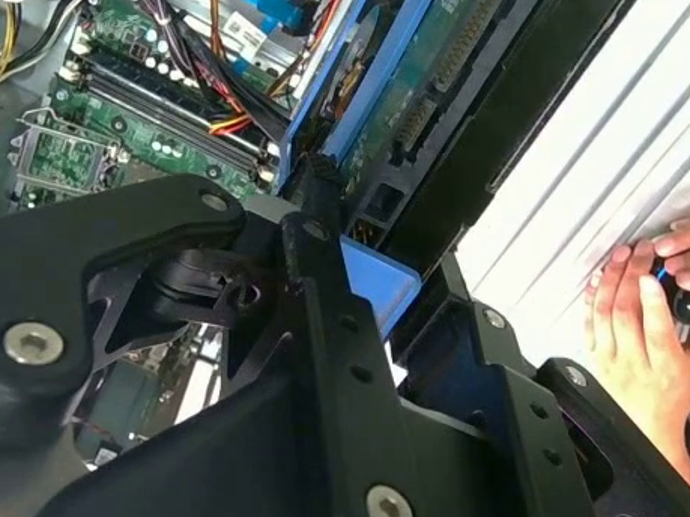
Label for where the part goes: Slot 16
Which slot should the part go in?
The part should go in slot 16.
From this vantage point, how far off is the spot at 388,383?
0.08 meters or so.
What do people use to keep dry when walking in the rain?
An umbrella or raincoat
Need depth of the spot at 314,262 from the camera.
0.10 meters, roughly.
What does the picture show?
A black robotic gripper reaches into an open computer case with a green circuit board, cables and blue plastic parts, while a person's hands are visible at the right.
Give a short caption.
Gripper working inside a computer
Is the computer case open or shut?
Open
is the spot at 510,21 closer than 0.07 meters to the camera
nope
